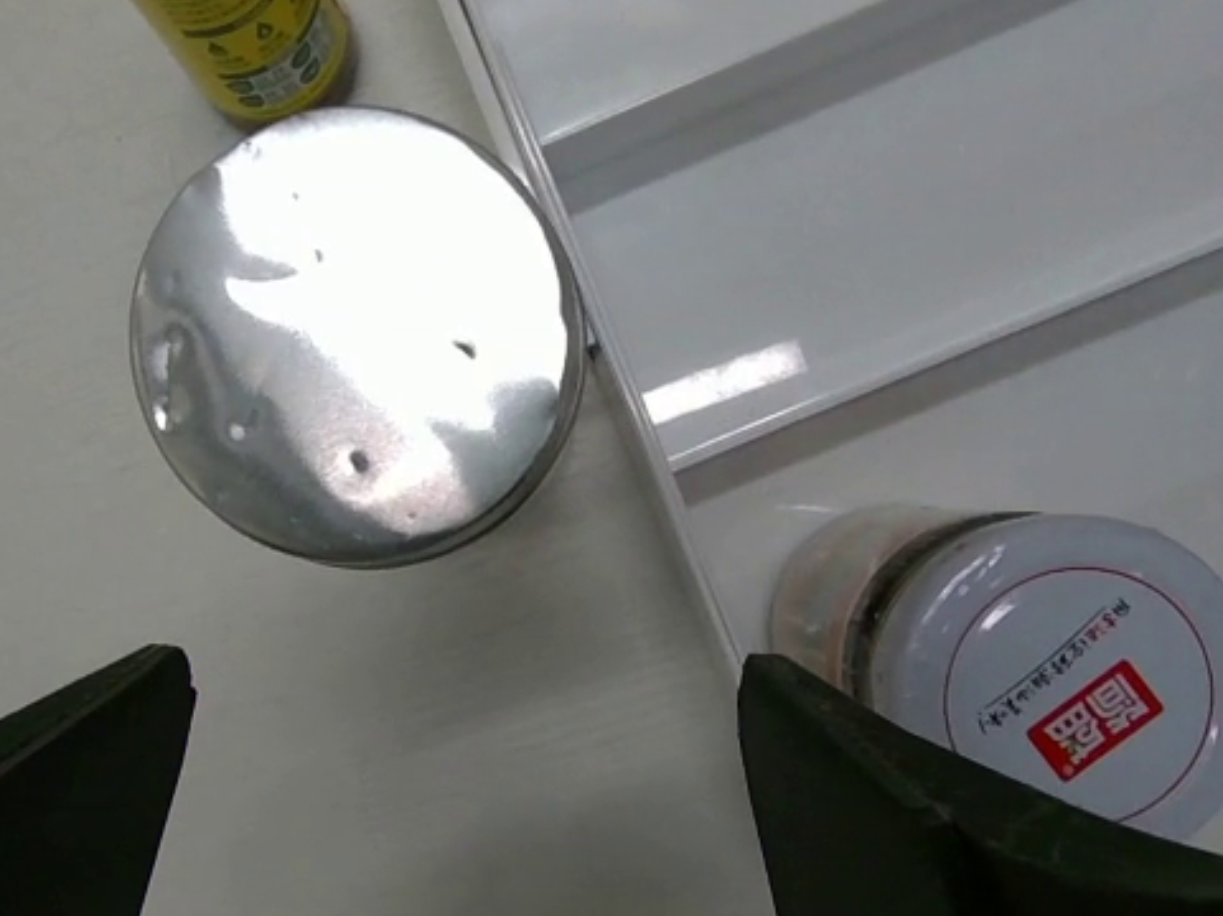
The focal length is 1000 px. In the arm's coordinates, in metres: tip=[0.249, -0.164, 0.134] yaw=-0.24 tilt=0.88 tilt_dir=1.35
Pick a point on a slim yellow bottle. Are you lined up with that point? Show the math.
Slim yellow bottle: at (250, 16)
Spot straight below the gripper: (494, 619)
Error right in the image ≈ -0.049 m
Error up in the image ≈ 0.133 m
Image right, in the arm's axes = (cos(yaw), sin(yaw)) = (cos(-0.24), sin(-0.24)) = (0.971, -0.238)
Image up, in the arm's axes = (-sin(yaw), cos(yaw)) = (0.238, 0.971)
Move = error right × image right + error up × image up = -0.049 × (0.971, -0.238) + 0.133 × (0.238, 0.971) = (-0.016, 0.141) m
Goal = tip + move = (0.249, -0.164) + (-0.016, 0.141) = (0.233, -0.023) m
Length of the move = √((-0.016)² + 0.141²) = 0.142 m
Lined up (within 0.02 m)? 0.142 ≥ 0.02, so no
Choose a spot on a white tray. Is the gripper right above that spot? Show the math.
White tray: at (952, 222)
Spot straight below the gripper: (494, 619)
Error right in the image ≈ 0.118 m
Error up in the image ≈ 0.102 m
Image right, in the arm's axes = (cos(yaw), sin(yaw)) = (cos(-0.24), sin(-0.24)) = (0.971, -0.238)
Image up, in the arm's axes = (-sin(yaw), cos(yaw)) = (0.238, 0.971)
Move = error right × image right + error up × image up = 0.118 × (0.971, -0.238) + 0.102 × (0.238, 0.971) = (0.139, 0.071) m
Goal = tip + move = (0.249, -0.164) + (0.139, 0.071) = (0.388, -0.093) m
Length of the move = √(0.139² + 0.071²) = 0.156 m
Lined up (within 0.02 m)? 0.156 ≥ 0.02, so no
